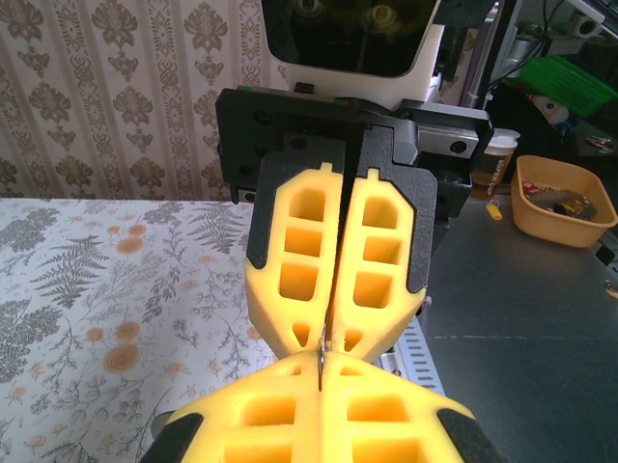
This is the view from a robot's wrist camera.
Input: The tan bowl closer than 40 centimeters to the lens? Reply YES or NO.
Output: NO
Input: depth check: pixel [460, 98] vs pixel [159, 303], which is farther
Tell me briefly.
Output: It would be pixel [460, 98].
